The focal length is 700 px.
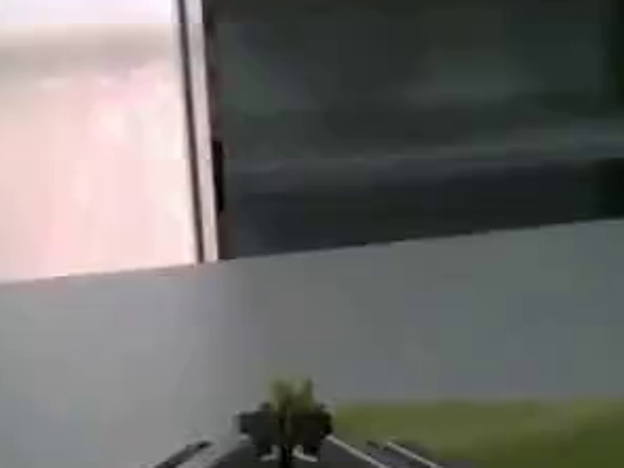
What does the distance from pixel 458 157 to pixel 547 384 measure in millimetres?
784

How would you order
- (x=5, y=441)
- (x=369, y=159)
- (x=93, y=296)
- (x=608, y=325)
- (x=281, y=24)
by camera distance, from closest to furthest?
(x=5, y=441) → (x=608, y=325) → (x=93, y=296) → (x=369, y=159) → (x=281, y=24)

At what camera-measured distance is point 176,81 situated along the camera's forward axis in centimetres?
155.2

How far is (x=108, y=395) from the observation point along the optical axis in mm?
374

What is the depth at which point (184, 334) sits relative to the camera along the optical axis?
1.445ft

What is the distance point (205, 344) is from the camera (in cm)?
42.8

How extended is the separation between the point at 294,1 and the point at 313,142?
1.100 ft

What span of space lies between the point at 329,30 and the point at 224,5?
21.6 cm

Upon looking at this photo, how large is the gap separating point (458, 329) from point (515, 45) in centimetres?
120.2

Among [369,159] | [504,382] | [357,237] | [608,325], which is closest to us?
[504,382]

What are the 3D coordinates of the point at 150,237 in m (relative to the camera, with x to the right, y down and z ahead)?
(-0.395, 0.008, 1.661)

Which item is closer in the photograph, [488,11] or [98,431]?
[98,431]

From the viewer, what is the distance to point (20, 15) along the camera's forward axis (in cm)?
146.1

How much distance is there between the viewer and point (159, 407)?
0.363 m

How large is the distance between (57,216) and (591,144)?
1145 mm

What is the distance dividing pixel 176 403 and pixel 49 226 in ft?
4.501

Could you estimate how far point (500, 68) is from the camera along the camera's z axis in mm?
1518

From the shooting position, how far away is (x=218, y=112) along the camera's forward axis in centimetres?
96.3

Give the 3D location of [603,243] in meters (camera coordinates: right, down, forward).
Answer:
(0.229, 0.008, 0.579)

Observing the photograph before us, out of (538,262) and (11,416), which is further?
(538,262)

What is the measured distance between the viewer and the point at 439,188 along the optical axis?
4.983ft

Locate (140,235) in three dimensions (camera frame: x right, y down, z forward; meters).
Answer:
(-0.420, 0.003, 1.656)

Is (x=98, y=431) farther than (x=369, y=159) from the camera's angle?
No
